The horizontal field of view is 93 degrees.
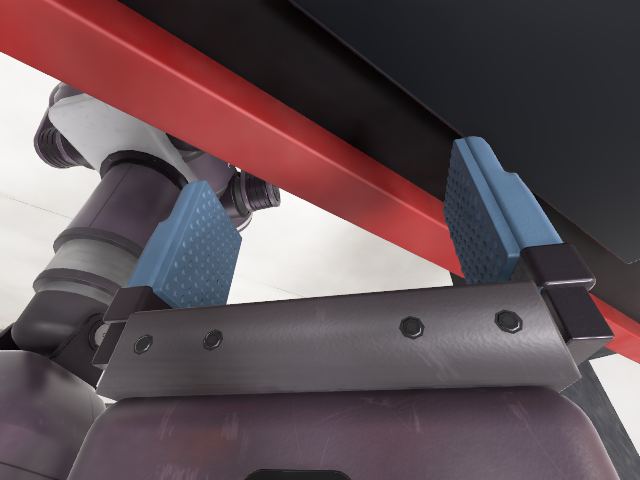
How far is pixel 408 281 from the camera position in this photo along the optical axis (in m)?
2.092

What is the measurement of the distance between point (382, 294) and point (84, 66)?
0.138 meters

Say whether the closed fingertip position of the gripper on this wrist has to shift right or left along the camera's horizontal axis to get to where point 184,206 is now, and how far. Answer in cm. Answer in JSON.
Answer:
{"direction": "left", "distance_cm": 5.5}

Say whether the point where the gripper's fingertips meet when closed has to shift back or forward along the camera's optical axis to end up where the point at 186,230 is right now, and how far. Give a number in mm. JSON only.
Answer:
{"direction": "back", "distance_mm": 23}

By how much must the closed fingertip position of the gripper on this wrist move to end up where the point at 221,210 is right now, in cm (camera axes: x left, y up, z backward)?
(4.7, -0.5, -0.4)

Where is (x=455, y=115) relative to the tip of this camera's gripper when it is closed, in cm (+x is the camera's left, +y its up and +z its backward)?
(-5.7, 3.8, -0.7)

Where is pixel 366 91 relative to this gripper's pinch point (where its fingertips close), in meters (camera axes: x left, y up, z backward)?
(-0.018, 0.052, -0.015)

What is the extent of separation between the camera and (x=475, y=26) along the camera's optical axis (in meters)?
0.111

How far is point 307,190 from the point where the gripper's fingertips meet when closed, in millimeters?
33

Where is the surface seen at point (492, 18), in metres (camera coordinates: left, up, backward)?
(-0.062, 0.079, -0.109)

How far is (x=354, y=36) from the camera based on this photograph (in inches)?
4.51

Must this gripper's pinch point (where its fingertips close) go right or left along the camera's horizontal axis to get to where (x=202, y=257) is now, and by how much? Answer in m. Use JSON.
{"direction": "left", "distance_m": 0.049}

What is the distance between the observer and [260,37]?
0.129 m

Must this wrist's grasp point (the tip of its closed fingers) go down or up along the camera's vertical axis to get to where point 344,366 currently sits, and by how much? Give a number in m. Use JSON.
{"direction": "down", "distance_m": 0.043}

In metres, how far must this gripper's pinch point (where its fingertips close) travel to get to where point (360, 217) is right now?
0.049

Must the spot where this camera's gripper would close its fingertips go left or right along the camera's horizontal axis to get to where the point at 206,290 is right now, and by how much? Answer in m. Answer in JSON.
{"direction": "left", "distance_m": 0.047}

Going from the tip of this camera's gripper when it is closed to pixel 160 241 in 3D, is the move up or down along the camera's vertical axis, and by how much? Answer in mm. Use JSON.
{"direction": "down", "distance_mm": 19}

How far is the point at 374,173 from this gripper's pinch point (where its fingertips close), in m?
0.046

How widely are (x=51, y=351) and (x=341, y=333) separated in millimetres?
563

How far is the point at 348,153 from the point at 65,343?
0.476m
